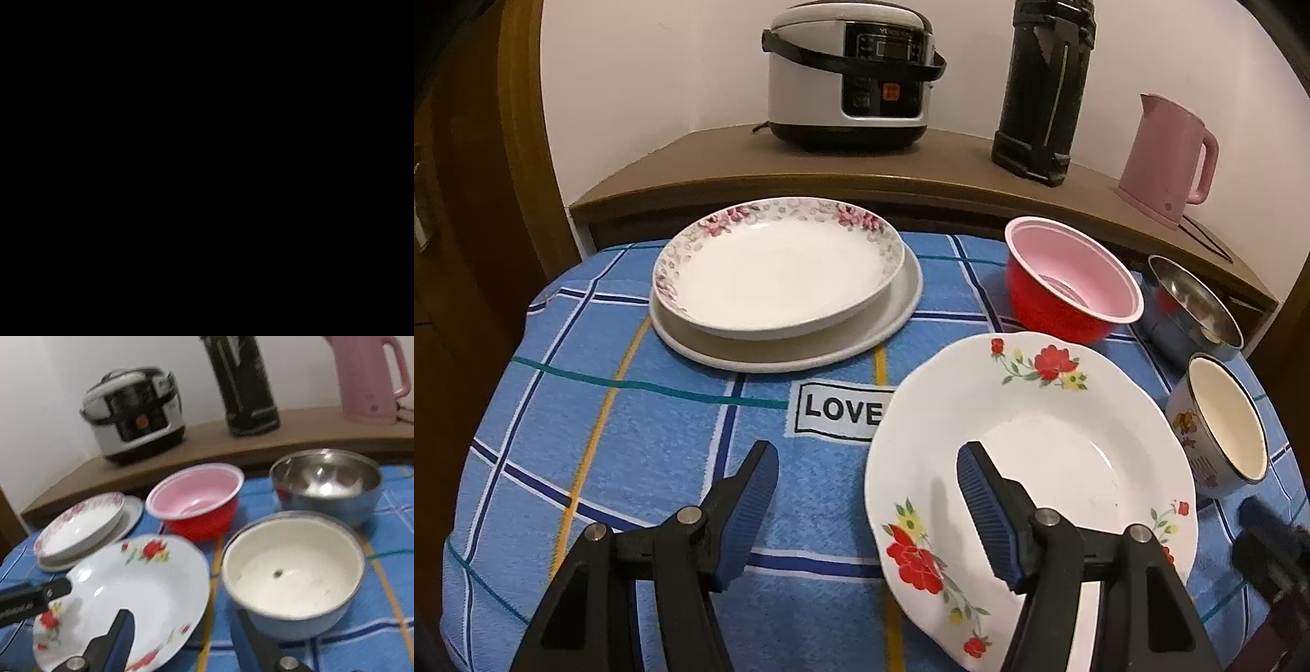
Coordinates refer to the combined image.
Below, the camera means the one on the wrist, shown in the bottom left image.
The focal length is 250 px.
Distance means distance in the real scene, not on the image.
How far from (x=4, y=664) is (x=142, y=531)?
254 mm

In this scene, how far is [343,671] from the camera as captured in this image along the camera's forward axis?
0.115 m

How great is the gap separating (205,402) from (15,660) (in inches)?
31.38

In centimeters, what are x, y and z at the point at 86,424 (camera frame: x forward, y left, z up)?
(81.7, 42.9, 31.4)

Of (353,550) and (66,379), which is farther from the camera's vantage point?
(66,379)

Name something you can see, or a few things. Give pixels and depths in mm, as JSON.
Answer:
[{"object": "cream enamel bowl", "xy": [293, 568], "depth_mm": 211}]

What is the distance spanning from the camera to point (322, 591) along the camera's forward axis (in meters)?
0.181

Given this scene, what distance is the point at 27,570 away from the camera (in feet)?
1.102

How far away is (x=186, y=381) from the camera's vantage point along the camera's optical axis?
2.399 ft

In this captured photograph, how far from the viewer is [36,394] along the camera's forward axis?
2.067 feet

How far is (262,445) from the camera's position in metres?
0.418

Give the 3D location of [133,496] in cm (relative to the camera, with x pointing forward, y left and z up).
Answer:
(47.8, 14.4, 1.8)

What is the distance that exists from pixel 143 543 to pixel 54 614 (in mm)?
124

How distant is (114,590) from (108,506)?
0.225 m

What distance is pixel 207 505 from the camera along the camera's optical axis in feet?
1.116

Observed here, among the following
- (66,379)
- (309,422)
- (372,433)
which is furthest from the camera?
(66,379)

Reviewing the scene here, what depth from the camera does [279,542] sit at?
8.34 inches

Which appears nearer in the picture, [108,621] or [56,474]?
[108,621]
